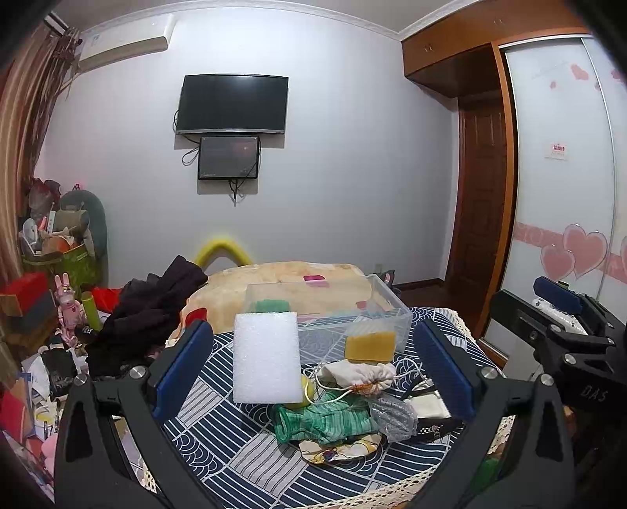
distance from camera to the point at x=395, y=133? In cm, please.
175 centimeters
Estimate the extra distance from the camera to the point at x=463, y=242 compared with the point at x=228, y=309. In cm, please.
135 centimeters
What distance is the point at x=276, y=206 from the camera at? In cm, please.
162 centimeters
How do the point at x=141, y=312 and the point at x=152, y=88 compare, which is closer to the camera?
the point at x=141, y=312
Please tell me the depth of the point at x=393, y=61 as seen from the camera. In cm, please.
155 centimeters
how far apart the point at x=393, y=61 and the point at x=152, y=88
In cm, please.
196 centimeters
